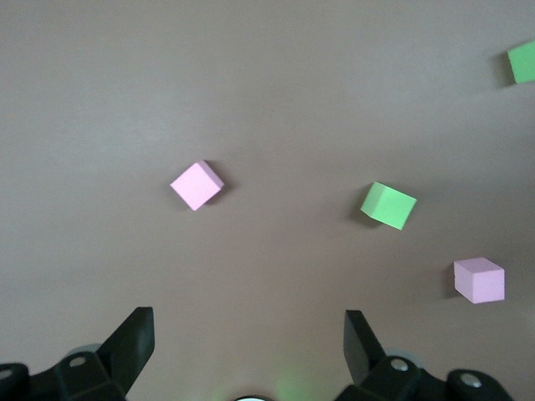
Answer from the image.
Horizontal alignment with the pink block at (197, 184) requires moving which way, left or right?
That's left.
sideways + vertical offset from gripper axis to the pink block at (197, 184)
It's 11.1 cm to the left and 6.2 cm up in the gripper's frame.
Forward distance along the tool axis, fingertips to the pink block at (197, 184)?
Something like 38.4 cm.
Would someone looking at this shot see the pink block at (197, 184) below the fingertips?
No.
